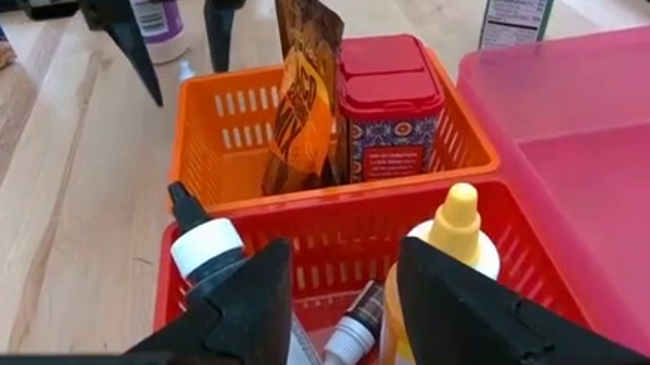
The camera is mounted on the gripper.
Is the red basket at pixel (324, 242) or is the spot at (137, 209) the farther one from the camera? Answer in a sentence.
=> The spot at (137, 209) lies farther out.
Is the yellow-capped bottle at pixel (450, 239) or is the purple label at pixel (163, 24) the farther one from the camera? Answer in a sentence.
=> The purple label lies farther out.
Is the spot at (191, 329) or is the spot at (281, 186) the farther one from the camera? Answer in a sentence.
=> The spot at (281, 186) lies farther out.
